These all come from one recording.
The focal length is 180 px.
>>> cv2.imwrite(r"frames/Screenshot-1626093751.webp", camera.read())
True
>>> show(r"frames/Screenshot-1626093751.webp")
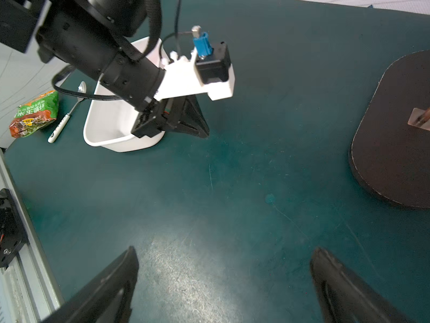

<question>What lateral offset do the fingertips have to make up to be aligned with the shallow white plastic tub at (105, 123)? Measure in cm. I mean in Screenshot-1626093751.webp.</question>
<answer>Left: 26.9 cm.</answer>
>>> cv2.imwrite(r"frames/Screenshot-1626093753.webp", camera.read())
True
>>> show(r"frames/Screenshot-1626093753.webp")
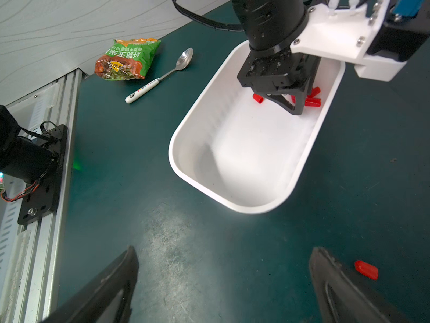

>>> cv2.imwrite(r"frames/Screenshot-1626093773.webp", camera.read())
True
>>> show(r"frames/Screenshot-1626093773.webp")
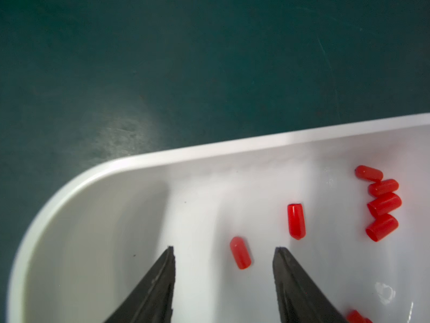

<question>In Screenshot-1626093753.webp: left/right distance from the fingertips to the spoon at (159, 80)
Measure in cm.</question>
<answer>Left: 14.5 cm.</answer>
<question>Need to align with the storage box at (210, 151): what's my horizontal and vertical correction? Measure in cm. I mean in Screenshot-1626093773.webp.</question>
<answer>Left: 0.6 cm, up: 5.1 cm.</answer>
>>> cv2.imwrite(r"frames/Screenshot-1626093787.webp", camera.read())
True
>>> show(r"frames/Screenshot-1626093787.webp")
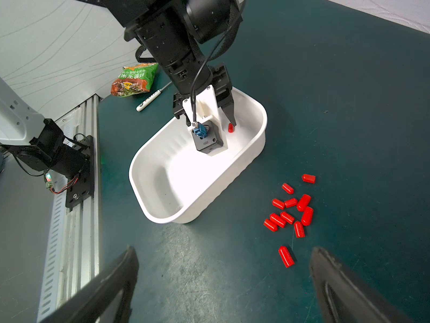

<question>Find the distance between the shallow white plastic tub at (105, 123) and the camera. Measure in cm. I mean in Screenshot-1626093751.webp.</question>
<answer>Approx. 41.9 cm.</answer>
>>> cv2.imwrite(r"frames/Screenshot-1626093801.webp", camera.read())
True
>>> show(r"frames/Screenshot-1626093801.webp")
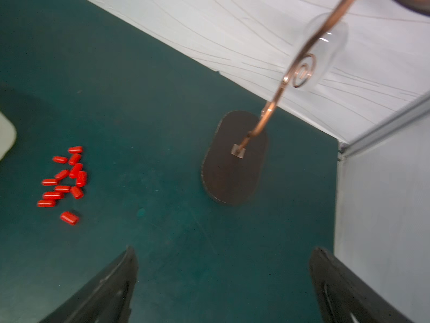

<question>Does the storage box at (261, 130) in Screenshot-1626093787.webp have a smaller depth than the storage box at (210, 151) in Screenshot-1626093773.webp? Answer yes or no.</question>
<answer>No.</answer>
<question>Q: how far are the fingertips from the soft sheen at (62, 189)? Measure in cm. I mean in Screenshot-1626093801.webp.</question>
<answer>Approx. 34.2 cm.</answer>
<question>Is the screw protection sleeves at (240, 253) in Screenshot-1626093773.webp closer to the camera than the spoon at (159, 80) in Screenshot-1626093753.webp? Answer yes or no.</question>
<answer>Yes.</answer>
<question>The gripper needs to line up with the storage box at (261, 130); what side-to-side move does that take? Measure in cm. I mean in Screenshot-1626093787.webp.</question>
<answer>Right: 6.1 cm.</answer>
